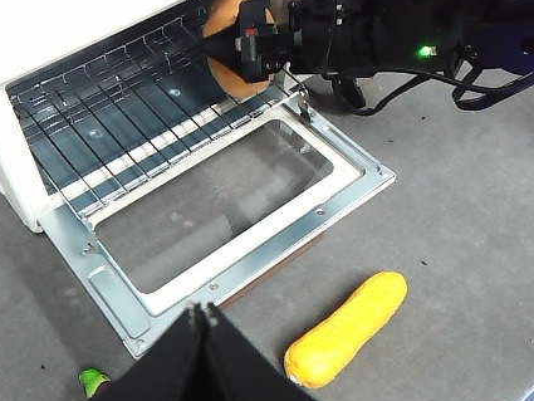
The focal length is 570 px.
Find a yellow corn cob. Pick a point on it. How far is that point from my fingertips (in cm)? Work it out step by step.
Where the fingertips would meet: at (205, 344), depth: about 12.3 cm
Yellow corn cob: at (316, 357), depth: about 43.9 cm
Ahead = object depth - fingertip depth = 43.9 - 12.3 = 31.6 cm
Right of the fingertips: about 8.7 cm
Down from the fingertips: about 8.6 cm
Total distance = sqrt(ahead^2 + right^2 + down^2) = sqrt(31.6^2 + 8.7^2 + 8.6^2) = 33.9 cm
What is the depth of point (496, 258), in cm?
53.5
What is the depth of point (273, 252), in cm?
48.7
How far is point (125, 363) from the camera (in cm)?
47.9
